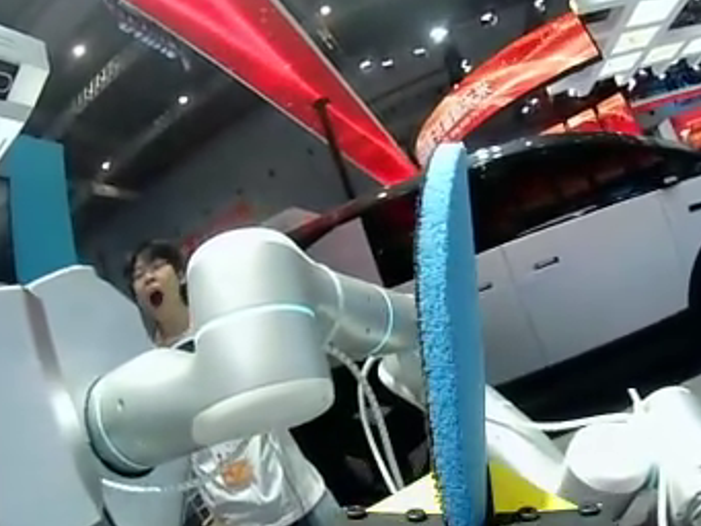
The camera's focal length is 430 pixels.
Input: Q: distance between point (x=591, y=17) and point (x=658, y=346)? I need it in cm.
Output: 585.3
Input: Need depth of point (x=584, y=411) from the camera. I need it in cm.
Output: 231.3
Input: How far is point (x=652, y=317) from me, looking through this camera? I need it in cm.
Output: 217.9
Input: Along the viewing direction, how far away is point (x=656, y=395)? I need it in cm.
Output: 42.6
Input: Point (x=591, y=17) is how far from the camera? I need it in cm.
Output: 541.8
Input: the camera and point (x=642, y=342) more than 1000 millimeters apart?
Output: yes
